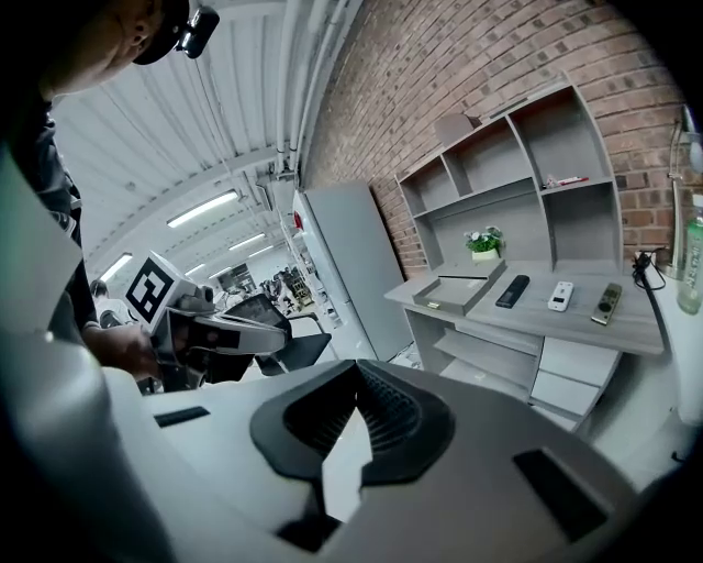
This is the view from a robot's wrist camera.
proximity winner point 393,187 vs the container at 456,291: the container at 456,291
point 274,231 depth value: 3.941 metres
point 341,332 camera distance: 2.428 metres
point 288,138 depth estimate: 1.647 metres
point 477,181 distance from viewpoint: 0.586 metres
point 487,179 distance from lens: 0.542 metres
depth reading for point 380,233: 1.269 metres
